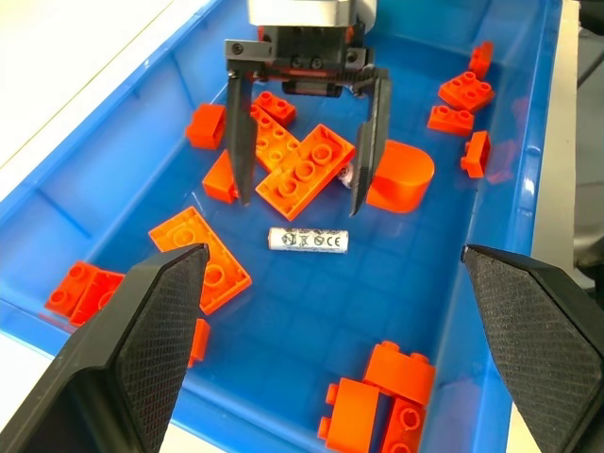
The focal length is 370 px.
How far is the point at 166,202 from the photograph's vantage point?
0.791ft

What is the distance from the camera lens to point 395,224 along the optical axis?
23.2 centimetres

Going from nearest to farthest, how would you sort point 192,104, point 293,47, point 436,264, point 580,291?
point 580,291
point 293,47
point 436,264
point 192,104

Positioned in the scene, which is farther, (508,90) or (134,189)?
(508,90)

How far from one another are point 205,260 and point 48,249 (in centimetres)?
13.7

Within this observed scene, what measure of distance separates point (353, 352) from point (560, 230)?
0.510ft

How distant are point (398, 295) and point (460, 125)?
0.136 metres

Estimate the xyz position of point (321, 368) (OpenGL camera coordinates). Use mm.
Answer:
(10, -72, -189)

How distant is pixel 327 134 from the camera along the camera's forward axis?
0.240m

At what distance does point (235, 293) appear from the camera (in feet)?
0.678

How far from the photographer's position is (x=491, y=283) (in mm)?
88

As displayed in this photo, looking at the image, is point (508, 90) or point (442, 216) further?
point (508, 90)

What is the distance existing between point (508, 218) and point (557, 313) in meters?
0.118

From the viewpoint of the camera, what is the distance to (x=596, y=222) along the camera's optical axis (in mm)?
368

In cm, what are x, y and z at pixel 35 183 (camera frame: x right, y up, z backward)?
(-12.4, 2.1, -17.2)

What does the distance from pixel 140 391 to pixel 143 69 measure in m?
0.208

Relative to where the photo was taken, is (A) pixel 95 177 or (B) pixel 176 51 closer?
(A) pixel 95 177

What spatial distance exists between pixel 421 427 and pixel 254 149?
168 millimetres

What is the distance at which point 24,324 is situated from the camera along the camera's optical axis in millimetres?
151

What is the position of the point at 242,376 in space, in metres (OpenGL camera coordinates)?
(-0.030, -0.075, -0.187)

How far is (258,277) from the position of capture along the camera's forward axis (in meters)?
0.214

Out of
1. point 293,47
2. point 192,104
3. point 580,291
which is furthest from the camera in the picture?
point 192,104

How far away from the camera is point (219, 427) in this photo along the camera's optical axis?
13.0cm
